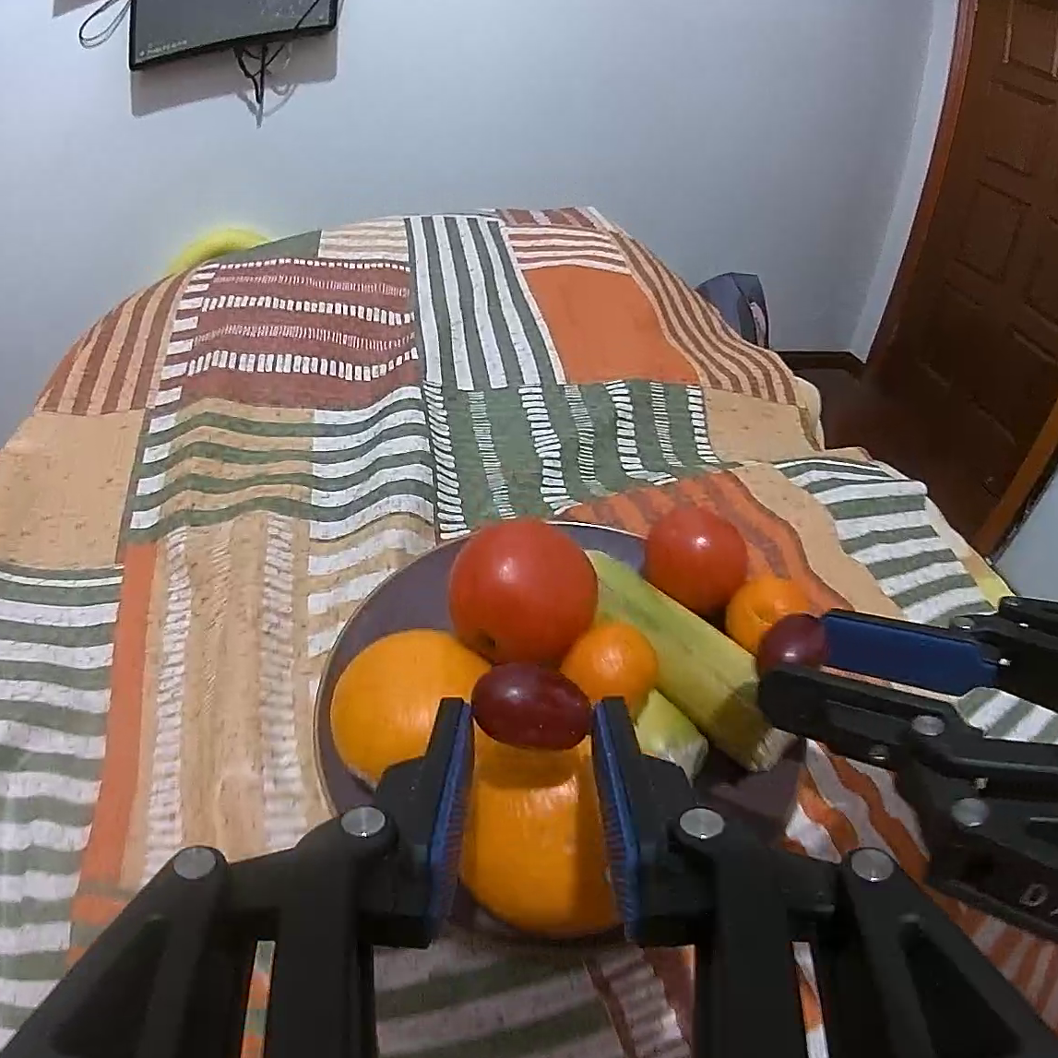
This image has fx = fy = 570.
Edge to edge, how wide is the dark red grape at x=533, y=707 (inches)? 0.7 inches, roughly.
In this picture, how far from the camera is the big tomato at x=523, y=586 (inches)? Looks like 6.8 inches.
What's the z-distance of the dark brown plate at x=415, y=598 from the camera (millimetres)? It's about 243 millimetres away.
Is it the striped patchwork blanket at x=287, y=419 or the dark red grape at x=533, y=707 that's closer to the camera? That's the dark red grape.
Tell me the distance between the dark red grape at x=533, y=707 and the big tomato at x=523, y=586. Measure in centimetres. 6.2 centimetres
